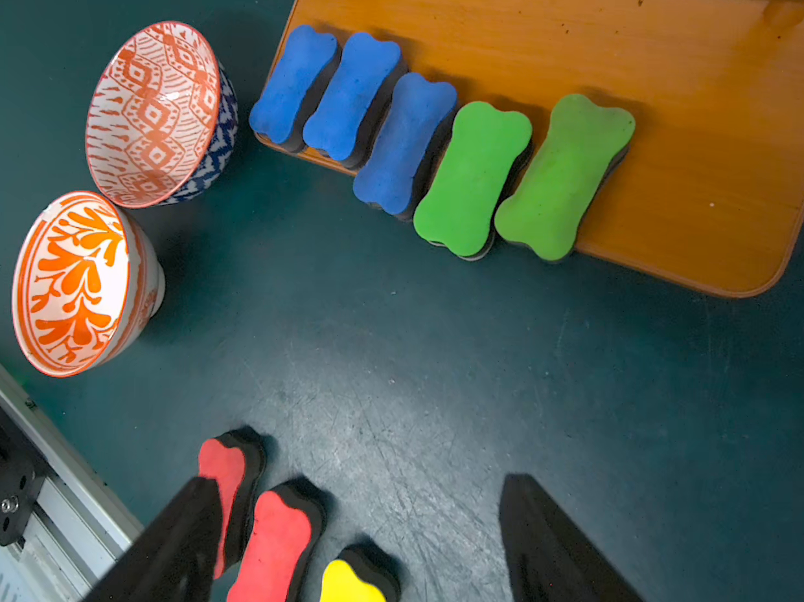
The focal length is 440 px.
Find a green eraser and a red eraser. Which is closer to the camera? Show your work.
Green eraser: at (584, 148), depth ~ 20.4 cm
Red eraser: at (286, 534), depth ~ 24.5 cm
Comparison: 20.4 < 24.5
Closer: green eraser
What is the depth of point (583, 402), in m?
0.212
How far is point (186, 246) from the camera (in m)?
0.329
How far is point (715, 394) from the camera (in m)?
0.193
